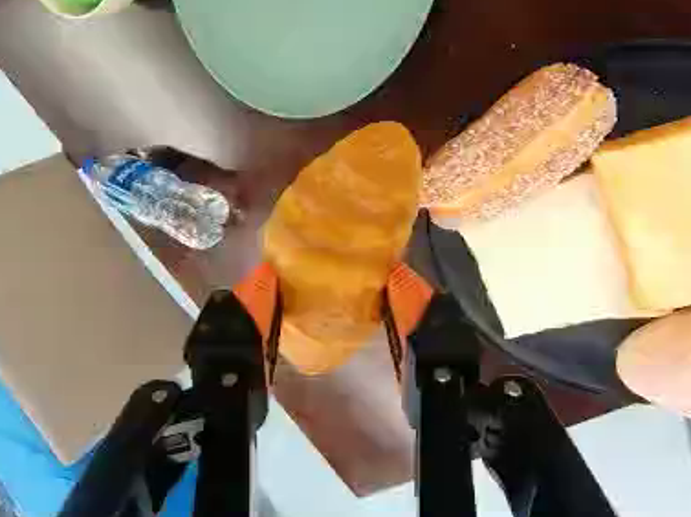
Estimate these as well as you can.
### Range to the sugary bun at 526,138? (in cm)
25.8 cm.

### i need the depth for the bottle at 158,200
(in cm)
45.5 cm.

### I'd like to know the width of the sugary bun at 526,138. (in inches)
2.4 in.

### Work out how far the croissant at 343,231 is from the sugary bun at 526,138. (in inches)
5.9 in.

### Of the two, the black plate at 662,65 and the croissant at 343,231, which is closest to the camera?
The croissant.

